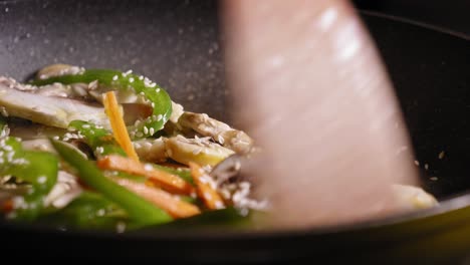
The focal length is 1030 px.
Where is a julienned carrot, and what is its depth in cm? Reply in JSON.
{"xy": [147, 172], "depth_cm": 36.4}
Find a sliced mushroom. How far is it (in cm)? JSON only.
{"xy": [217, 131], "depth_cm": 42.9}
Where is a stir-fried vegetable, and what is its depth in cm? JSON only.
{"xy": [124, 87], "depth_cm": 45.3}
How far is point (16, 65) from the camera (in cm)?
47.6
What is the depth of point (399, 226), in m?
0.294
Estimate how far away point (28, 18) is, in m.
0.481
